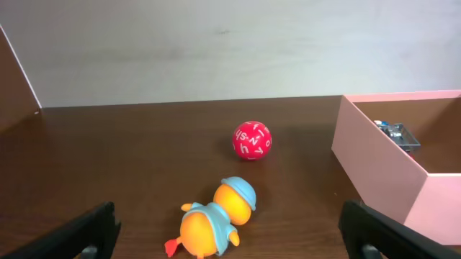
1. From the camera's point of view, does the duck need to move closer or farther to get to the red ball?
farther
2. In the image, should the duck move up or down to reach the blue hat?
up
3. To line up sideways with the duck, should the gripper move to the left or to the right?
left
